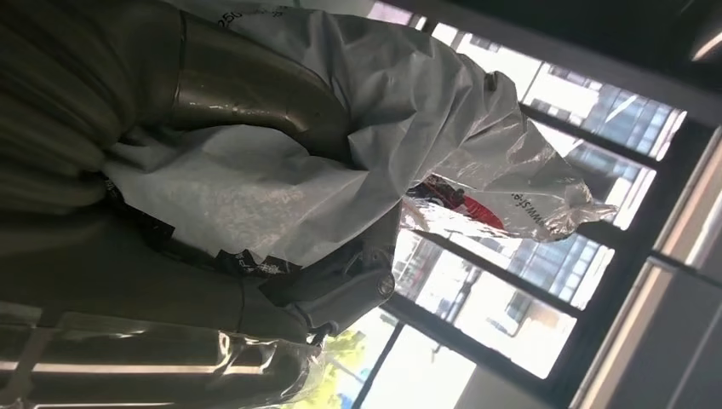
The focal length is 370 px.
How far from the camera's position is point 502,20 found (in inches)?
12.08
